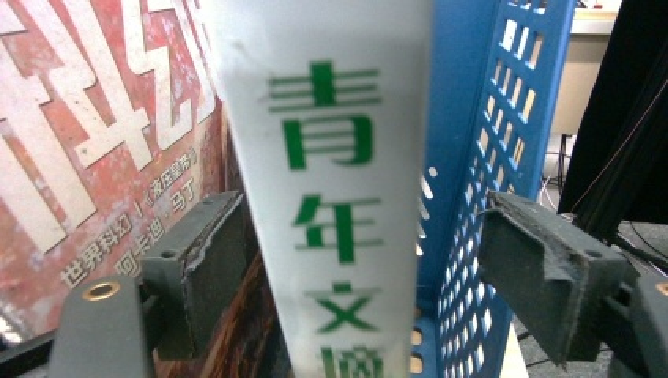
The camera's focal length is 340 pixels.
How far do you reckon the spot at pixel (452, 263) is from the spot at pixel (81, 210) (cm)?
23
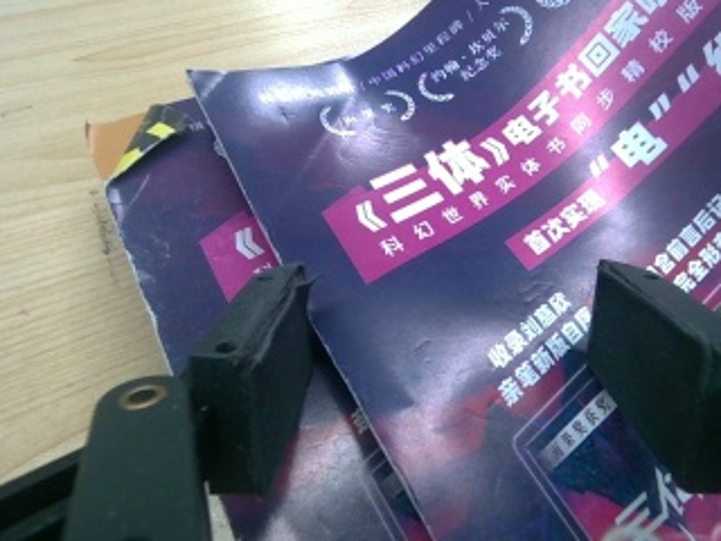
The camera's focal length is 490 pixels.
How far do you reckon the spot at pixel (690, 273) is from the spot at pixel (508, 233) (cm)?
4
